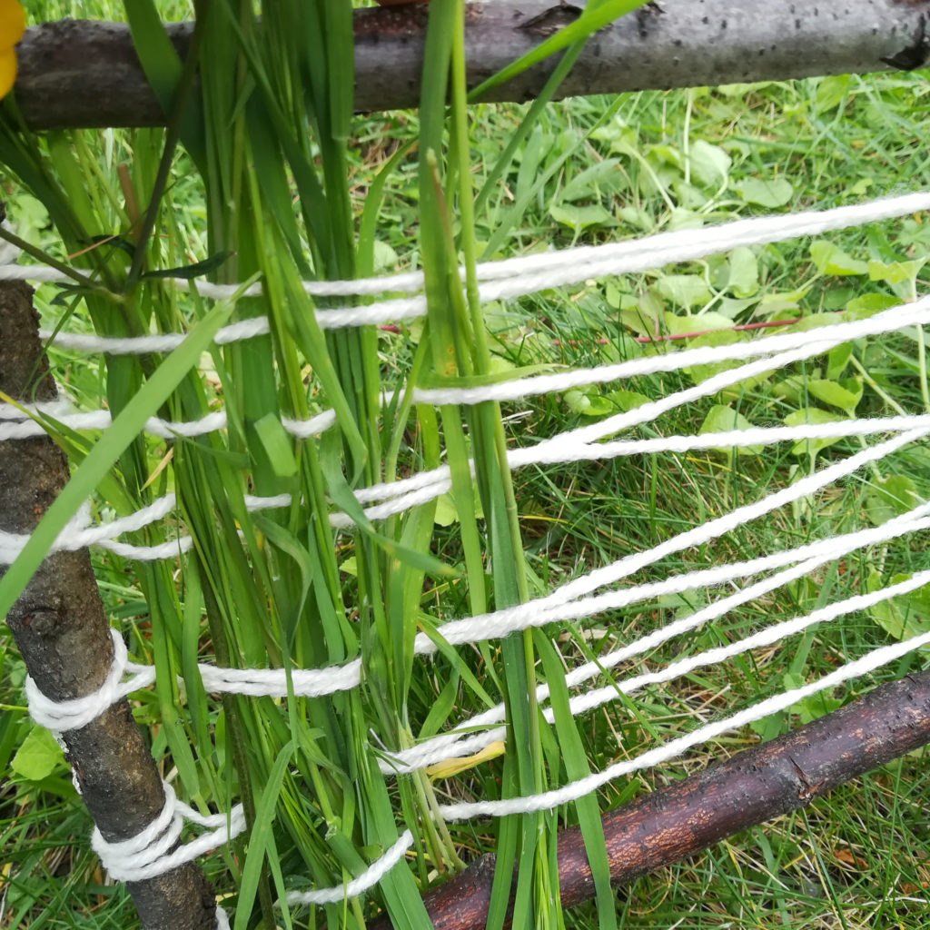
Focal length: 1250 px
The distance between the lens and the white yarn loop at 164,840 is 318 mm.
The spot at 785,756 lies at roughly 360 mm from the camera.
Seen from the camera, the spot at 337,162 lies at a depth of 251 mm.
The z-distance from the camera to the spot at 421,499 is 289 mm.
